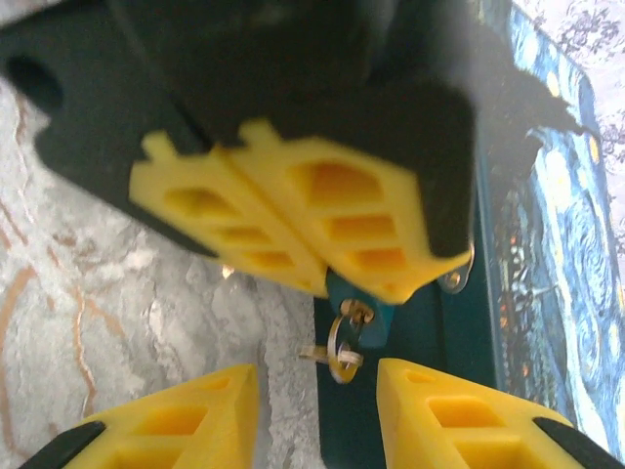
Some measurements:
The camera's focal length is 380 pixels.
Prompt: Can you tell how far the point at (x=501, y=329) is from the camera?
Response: 9.6 centimetres

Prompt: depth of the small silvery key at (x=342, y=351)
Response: 9.9 centimetres

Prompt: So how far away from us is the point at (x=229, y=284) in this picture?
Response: 13.1 centimetres

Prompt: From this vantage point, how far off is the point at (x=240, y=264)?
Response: 7.8 centimetres

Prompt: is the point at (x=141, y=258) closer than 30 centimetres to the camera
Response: yes

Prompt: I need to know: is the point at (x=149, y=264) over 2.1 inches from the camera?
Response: yes

